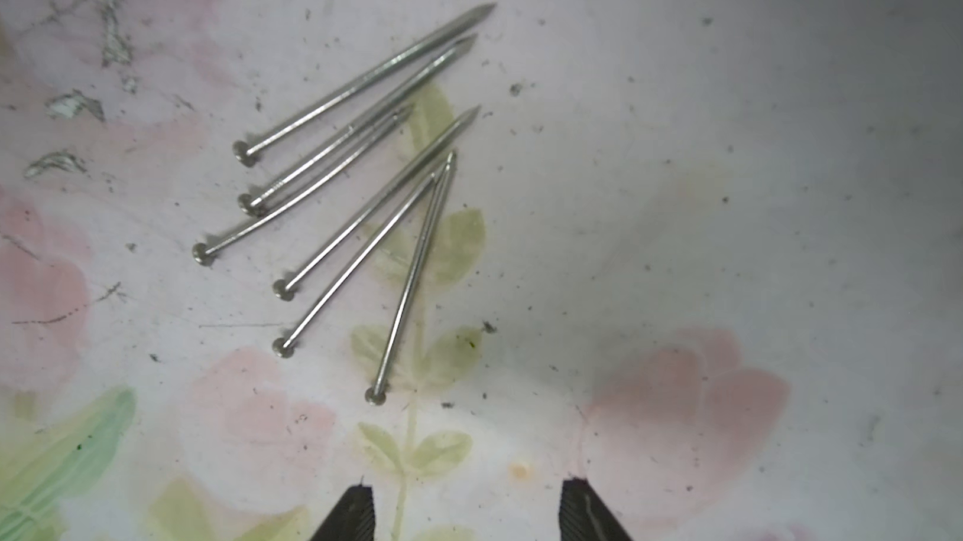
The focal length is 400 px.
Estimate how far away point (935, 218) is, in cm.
9.9
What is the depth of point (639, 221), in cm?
10.7
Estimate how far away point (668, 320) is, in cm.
11.3
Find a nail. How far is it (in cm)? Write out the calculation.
Position in the image: (246, 152)
Edges: (236, 157), (487, 15)
Span in the image = sqrt((487 - 236)^2 + (157 - 15)^2) = 288 px
Physical span ≈ 7.5 cm
Depth = focal length * physical span / span in the image = 400 * 7.5 / 288 = 10.4 cm
